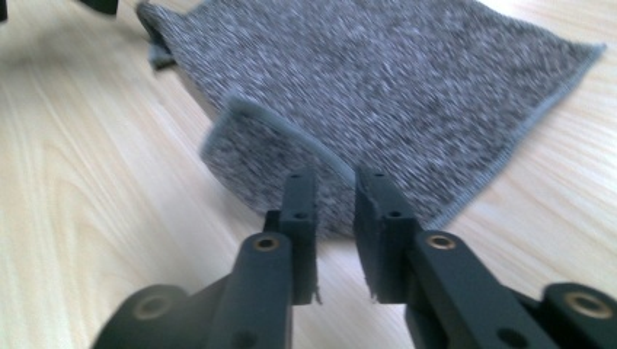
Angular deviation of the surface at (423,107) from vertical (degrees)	86
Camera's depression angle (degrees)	55
